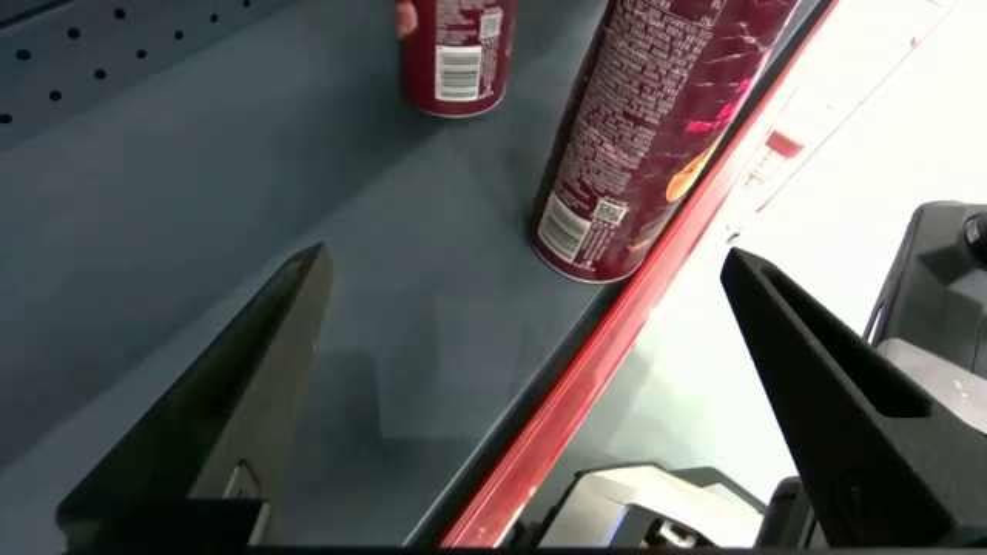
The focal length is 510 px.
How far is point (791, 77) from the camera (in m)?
0.390
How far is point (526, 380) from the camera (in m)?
0.229
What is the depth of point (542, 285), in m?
0.257
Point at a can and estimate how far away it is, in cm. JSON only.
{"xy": [680, 51], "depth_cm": 15.8}
